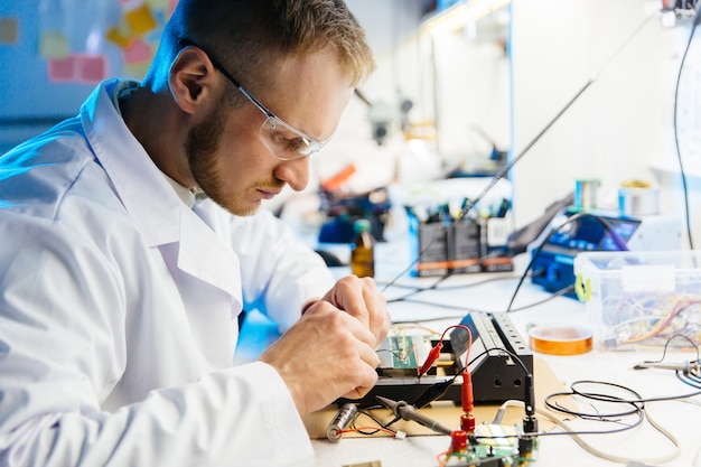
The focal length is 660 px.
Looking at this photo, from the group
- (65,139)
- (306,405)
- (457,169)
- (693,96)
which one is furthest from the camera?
(457,169)

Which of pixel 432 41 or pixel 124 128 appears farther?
pixel 432 41

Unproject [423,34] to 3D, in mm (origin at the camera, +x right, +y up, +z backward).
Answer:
(379, 1031, -3398)

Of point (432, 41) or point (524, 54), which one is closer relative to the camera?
point (524, 54)

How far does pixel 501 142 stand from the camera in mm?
3562

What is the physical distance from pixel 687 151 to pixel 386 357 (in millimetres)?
1213

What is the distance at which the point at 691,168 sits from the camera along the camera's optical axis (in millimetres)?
1817

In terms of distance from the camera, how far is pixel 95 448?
73 centimetres

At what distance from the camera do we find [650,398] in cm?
105

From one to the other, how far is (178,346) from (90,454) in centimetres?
28

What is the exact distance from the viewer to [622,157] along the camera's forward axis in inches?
80.4

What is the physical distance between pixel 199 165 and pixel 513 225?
1312 millimetres

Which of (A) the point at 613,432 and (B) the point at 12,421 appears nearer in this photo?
(B) the point at 12,421

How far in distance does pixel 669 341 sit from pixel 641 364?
113 mm

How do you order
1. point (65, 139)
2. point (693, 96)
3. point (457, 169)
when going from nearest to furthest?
1. point (65, 139)
2. point (693, 96)
3. point (457, 169)

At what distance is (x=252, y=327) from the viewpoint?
62.9 inches

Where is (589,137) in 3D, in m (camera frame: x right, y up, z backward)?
(0.75, 0.30, -2.05)

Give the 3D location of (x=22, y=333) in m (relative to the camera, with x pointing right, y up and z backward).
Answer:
(-0.37, -0.11, -0.75)

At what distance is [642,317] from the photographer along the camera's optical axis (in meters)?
1.31

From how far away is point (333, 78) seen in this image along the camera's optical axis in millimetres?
1061

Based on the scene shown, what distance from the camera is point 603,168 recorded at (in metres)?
2.06

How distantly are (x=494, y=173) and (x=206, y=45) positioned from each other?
2.23m

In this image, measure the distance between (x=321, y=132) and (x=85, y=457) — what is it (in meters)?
0.61
